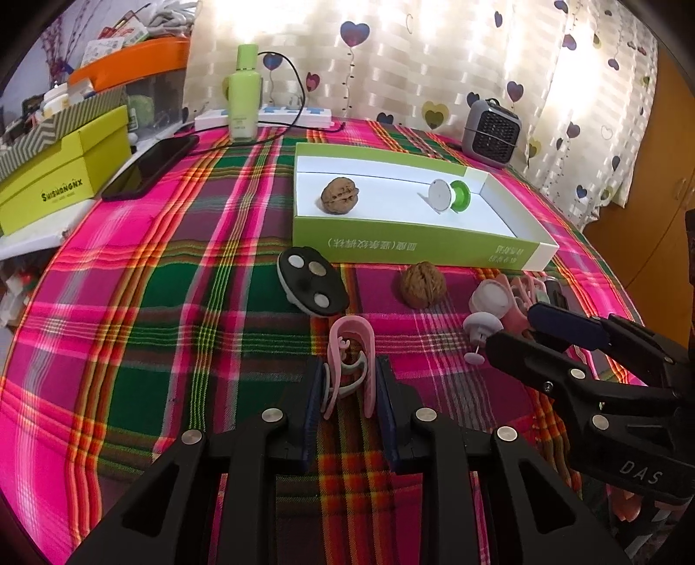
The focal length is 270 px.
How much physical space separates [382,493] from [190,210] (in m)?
0.246

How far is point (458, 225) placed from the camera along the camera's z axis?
24.0 centimetres

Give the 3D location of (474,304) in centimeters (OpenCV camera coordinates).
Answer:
(8.5, 0.6, 16.5)

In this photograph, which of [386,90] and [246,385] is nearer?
[246,385]

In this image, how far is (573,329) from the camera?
11.8cm

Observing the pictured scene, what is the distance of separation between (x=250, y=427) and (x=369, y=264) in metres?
0.134

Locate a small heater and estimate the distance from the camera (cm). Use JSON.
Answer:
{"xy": [491, 133], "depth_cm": 39.3}

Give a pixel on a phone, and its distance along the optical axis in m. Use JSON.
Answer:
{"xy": [150, 167], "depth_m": 0.229}

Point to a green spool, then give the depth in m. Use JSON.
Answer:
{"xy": [448, 197], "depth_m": 0.227}

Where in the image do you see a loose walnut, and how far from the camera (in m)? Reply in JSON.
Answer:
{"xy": [422, 285], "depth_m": 0.152}

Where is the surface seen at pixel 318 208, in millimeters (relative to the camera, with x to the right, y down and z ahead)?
(-24, -72, 215)

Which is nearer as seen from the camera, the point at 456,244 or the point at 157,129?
the point at 456,244

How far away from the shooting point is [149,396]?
0.100 metres

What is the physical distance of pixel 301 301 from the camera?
0.429 feet

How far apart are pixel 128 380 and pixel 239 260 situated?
10.4 cm

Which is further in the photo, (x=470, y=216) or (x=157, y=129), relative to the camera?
(x=157, y=129)

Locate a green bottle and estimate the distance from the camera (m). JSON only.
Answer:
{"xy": [246, 94], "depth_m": 0.267}

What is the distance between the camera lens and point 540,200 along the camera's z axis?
1.278ft

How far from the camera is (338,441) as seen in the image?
10.6cm

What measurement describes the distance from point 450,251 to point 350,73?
0.517 m

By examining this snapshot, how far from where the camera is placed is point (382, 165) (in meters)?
0.267

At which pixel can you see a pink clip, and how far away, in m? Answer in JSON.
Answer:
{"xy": [370, 349], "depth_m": 0.119}

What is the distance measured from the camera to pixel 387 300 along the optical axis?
0.164 m
